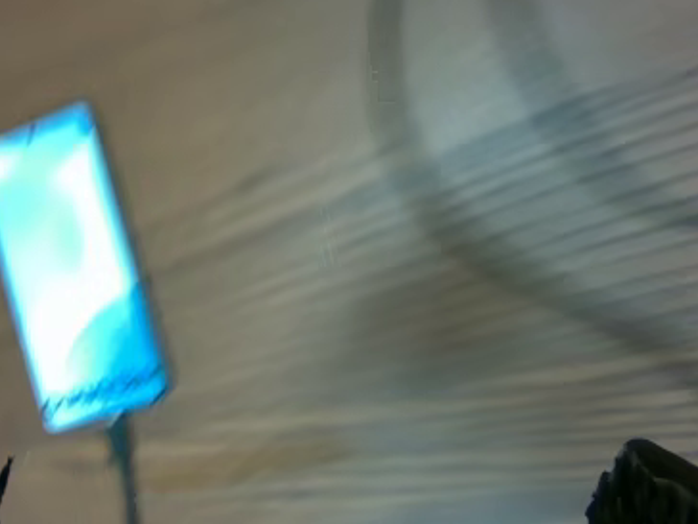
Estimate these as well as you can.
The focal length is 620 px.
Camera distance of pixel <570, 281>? 286 millimeters
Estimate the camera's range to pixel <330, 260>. 304 millimeters
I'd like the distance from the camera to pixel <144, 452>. 324 millimeters
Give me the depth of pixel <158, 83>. 316 millimeters
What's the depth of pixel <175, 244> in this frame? 317 millimeters
